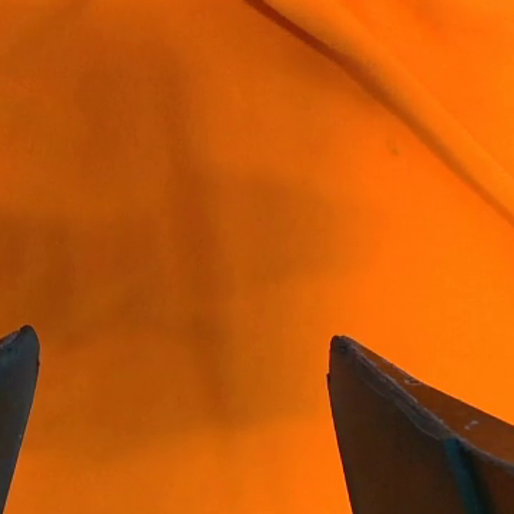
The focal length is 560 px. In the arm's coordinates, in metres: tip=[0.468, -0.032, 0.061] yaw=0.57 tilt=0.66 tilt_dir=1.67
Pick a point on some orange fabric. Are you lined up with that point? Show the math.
Orange fabric: at (194, 154)
Going straight down, the gripper lands at: (142, 294)
Gap right in the image ~ 0.018 m
Gap up in the image ~ 0.047 m
Image right, in the arm's axes = (cos(yaw), sin(yaw)) = (cos(0.57), sin(0.57)) = (0.842, 0.540)
Image up, in the arm's axes = (-sin(yaw), cos(yaw)) = (-0.540, 0.842)
Move = gap right * image right + gap up * image up = 0.018 * (0.842, 0.540) + 0.047 * (-0.540, 0.842) = (-0.010, 0.049) m
New position = tip + move = (0.468, -0.032) + (-0.010, 0.049) = (0.458, 0.017) m
Length of the move = sqrt((-0.010)**2 + 0.049**2) = 0.050 m
Lined up (within 0.02 m)? 0.050 >= 0.02, so no
